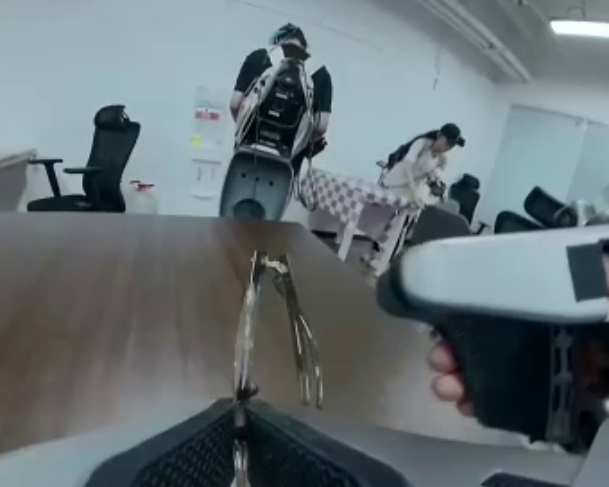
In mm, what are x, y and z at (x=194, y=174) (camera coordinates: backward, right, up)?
(-2181, -927, 616)

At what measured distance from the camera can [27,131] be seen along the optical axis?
54.91 inches

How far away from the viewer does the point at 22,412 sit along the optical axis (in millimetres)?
131

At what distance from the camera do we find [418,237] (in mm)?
1885

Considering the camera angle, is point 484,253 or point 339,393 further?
point 339,393

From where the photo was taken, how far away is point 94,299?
0.296m

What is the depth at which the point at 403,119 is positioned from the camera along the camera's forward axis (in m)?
2.958

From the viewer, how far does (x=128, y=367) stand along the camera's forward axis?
0.743ft

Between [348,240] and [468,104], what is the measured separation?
2.878m

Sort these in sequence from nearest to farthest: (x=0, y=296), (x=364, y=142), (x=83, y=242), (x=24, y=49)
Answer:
1. (x=0, y=296)
2. (x=83, y=242)
3. (x=24, y=49)
4. (x=364, y=142)

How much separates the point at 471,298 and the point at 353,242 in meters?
3.016

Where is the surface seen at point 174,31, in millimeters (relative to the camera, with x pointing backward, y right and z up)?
(-1703, -922, 1732)

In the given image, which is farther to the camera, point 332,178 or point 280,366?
point 332,178

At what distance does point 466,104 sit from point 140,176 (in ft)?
13.056

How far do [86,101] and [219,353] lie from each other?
7.876 feet

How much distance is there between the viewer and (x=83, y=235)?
44.1 centimetres

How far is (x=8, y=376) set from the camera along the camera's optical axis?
150mm
